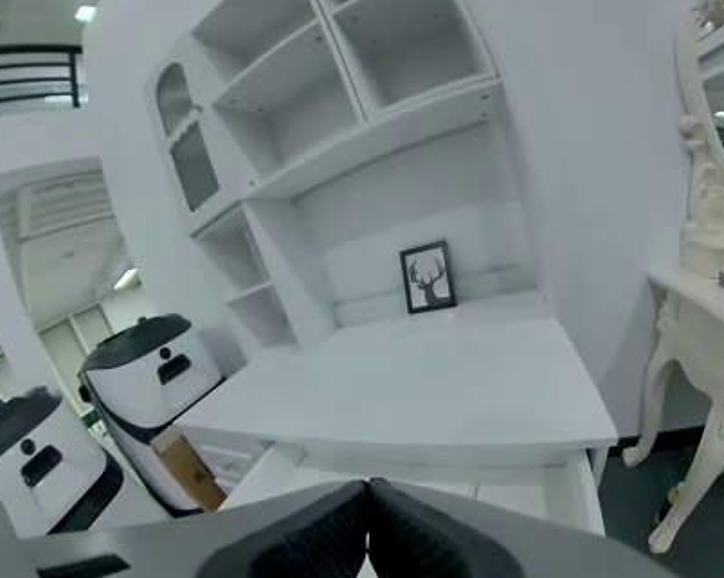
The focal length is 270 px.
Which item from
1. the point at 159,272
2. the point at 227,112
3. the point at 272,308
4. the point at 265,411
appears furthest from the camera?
the point at 159,272

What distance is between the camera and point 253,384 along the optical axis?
2.531 ft

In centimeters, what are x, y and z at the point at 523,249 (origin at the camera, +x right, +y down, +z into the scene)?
(48.6, -13.5, 76.9)

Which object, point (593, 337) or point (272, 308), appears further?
point (272, 308)

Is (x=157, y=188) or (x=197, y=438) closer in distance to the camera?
(x=197, y=438)

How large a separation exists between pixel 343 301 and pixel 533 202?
71.8cm

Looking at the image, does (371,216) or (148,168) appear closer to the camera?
(371,216)

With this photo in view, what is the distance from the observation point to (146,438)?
87.3 centimetres

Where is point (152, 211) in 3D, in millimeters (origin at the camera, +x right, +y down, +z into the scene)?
(-1272, -527, 1446)

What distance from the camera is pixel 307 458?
0.542 meters

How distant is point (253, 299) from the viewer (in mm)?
1063

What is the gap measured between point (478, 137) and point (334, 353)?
780 millimetres

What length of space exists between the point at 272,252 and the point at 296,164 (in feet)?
0.939

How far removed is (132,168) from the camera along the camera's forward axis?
1444 millimetres

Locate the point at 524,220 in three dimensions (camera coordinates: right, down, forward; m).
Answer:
(0.471, -0.215, 0.735)

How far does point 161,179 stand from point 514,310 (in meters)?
1.820

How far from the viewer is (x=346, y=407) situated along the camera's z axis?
1.605 ft

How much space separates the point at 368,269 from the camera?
98.5 centimetres

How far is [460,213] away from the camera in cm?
82.3

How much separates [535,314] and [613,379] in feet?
1.740

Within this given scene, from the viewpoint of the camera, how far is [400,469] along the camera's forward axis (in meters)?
0.439

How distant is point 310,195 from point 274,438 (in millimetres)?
830

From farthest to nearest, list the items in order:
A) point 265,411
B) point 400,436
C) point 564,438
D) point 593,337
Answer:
point 593,337, point 265,411, point 400,436, point 564,438
